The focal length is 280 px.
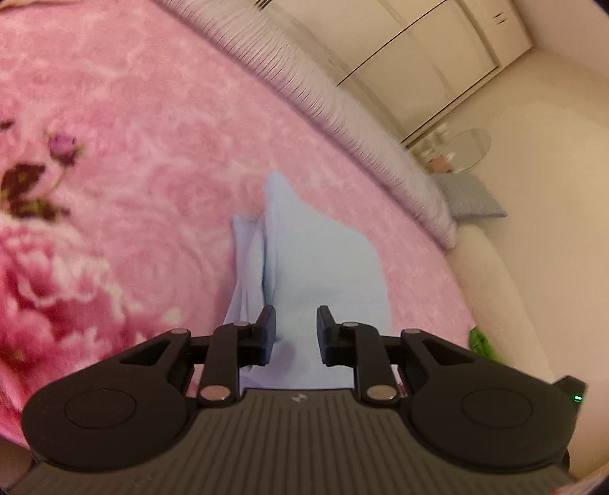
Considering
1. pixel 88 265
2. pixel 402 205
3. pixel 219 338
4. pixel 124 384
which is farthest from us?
pixel 402 205

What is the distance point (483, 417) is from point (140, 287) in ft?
0.642

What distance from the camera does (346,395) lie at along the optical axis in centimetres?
6.0

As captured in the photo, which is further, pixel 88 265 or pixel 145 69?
pixel 145 69

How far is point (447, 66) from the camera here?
5.799ft

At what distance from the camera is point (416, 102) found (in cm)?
201.1

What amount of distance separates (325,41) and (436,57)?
917mm

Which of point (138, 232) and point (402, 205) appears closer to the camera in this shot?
point (138, 232)

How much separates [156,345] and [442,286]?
3.434ft

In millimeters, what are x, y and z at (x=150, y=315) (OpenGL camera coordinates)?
(-97, -46, -166)

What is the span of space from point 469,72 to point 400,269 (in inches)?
89.05

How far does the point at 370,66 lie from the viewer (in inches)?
70.89

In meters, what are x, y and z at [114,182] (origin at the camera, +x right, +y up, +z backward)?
(-0.155, 0.052, -0.199)

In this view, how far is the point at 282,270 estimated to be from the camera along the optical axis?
8.41 inches

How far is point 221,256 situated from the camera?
0.836 ft

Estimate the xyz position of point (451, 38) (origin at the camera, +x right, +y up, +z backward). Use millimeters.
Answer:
(1239, 1670, -1578)

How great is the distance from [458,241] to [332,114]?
36.82 inches

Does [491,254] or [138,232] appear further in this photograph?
[491,254]

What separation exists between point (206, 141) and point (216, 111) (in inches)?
4.67

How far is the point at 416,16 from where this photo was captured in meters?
1.476

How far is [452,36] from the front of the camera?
5.136 feet

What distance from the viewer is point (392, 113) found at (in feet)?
6.832

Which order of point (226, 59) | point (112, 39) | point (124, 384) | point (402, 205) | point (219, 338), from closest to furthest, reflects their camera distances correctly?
1. point (124, 384)
2. point (219, 338)
3. point (112, 39)
4. point (226, 59)
5. point (402, 205)
